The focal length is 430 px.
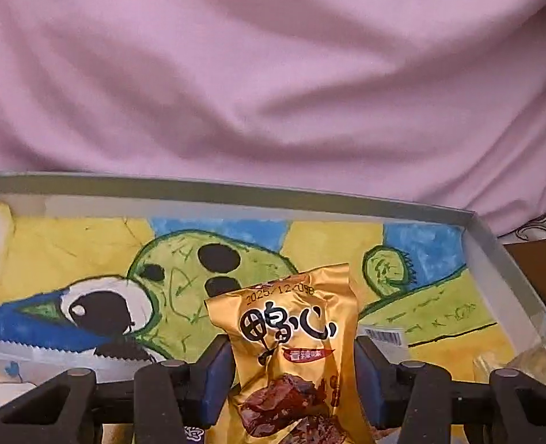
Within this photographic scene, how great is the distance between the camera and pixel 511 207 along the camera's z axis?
32.6 centimetres

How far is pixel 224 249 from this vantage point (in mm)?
259

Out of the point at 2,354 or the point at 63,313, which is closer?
the point at 2,354

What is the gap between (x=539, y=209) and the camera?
33.1cm

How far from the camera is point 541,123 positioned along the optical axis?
0.33 meters

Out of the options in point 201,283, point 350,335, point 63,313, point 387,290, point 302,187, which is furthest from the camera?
point 302,187

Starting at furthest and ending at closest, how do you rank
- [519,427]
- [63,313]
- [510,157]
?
1. [510,157]
2. [63,313]
3. [519,427]

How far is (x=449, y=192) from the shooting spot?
0.32m

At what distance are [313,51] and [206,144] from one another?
9.1cm

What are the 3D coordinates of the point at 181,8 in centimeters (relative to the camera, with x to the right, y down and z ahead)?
(-5.6, -13.0, 23.6)

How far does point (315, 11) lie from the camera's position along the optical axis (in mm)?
250

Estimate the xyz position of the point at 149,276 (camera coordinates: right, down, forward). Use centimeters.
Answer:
(-6.9, 3.0, 23.4)

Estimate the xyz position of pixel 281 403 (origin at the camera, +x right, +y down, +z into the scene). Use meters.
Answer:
(0.003, 0.060, 0.133)

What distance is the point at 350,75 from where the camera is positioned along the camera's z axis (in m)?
0.27

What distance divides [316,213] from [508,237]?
0.578 feet

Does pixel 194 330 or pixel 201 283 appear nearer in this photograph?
pixel 194 330

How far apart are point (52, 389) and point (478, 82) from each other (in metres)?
0.34

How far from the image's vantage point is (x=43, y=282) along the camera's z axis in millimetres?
213

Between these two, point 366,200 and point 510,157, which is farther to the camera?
point 510,157

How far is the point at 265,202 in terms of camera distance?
0.28m

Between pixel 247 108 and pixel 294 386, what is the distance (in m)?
0.18

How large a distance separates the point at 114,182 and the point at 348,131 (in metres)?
0.16

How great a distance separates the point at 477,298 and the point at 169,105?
23.9 cm
